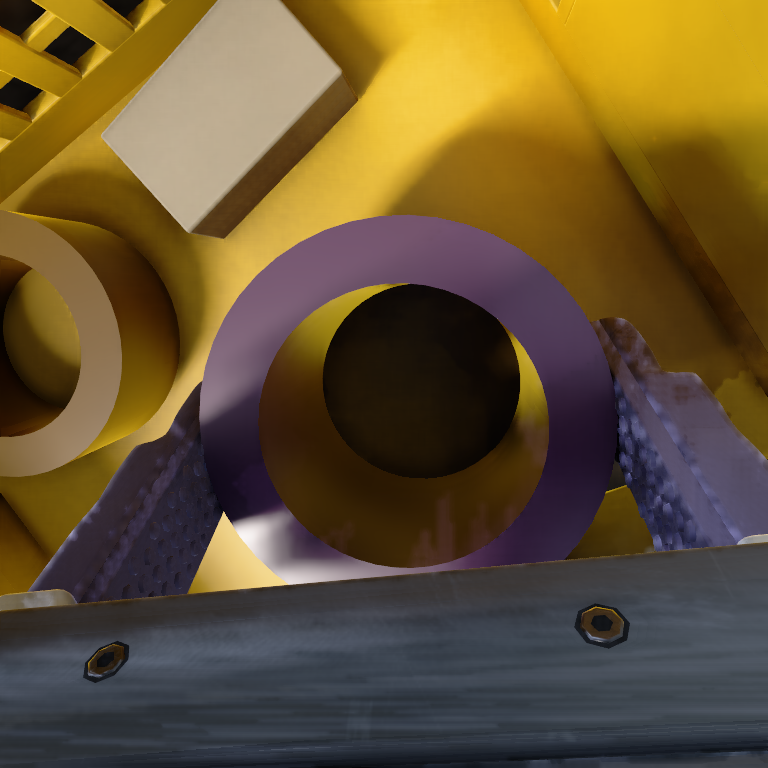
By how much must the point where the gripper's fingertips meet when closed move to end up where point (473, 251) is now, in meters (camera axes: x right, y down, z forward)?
(0.011, -0.025, -0.037)

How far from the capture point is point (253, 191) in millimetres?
176

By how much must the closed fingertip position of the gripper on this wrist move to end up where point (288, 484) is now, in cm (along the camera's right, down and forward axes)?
(-2.8, 2.3, -1.6)

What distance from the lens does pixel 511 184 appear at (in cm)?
17.8

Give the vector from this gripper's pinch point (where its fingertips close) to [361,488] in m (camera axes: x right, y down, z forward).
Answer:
(-0.013, 0.029, 0.014)

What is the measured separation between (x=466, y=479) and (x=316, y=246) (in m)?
0.086

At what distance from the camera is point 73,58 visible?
0.203 m

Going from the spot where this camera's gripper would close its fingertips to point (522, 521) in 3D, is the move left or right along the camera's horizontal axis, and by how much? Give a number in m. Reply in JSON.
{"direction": "right", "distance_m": 0.022}

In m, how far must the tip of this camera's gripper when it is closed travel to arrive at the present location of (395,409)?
0.043

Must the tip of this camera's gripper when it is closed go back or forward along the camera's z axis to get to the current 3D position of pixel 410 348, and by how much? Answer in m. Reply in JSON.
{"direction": "forward", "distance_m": 0.038}

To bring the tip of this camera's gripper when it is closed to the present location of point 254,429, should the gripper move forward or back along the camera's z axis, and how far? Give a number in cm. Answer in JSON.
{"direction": "back", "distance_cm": 2.5}

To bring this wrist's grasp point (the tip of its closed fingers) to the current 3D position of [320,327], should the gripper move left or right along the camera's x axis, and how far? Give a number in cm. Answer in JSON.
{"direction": "left", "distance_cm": 2.2}

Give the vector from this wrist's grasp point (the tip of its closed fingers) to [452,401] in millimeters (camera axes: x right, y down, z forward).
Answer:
(16, 6, 39)

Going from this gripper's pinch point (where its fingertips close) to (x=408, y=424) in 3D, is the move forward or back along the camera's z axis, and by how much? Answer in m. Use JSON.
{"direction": "forward", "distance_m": 0.042}

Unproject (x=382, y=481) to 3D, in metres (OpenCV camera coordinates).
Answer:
(0.000, 0.029, 0.179)

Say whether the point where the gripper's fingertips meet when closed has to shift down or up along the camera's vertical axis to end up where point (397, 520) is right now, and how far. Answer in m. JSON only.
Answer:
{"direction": "down", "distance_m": 0.035}

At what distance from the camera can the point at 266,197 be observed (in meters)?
0.188

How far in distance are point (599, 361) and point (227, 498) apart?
8.2 cm

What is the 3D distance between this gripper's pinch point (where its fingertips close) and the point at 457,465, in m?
0.053

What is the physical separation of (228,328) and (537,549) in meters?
0.078
